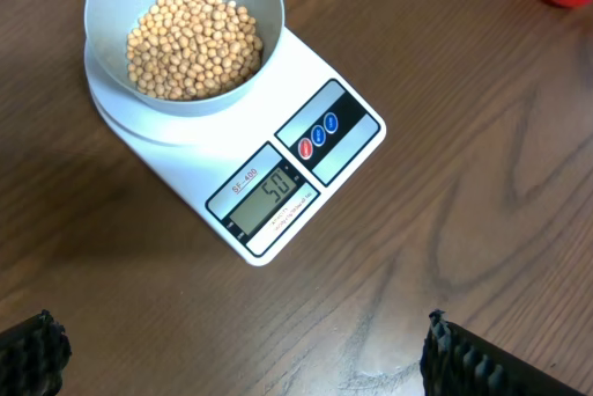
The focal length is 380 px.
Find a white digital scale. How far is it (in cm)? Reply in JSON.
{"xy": [257, 161], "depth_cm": 27.2}
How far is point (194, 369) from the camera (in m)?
0.262
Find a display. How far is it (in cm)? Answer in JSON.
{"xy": [269, 196], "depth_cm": 27.1}
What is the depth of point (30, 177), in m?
0.282
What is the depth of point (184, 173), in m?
0.265
